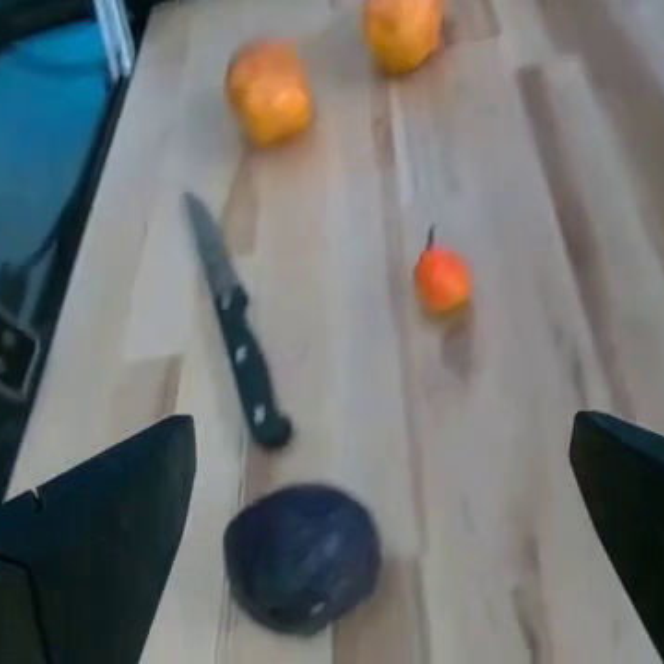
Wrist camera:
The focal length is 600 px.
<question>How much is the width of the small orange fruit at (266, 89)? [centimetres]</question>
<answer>5.4 cm</answer>
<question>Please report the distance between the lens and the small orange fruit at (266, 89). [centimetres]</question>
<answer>39.6 cm</answer>
